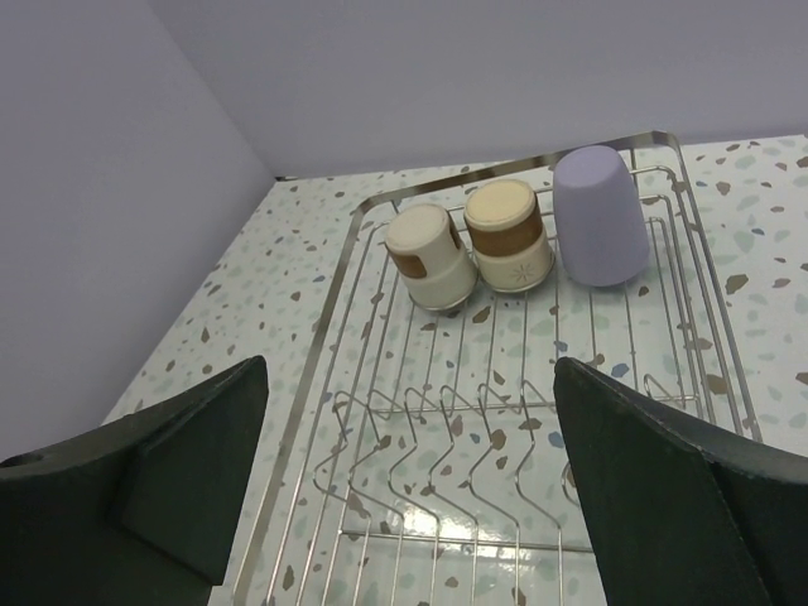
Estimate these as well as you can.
> If you were moving the lavender cup instead, would you move it left or right, as the camera sees it, to put it dead centre?
Left.
> If this photo were flipped horizontally, which side would the lavender cup be on, left or right?
Left.
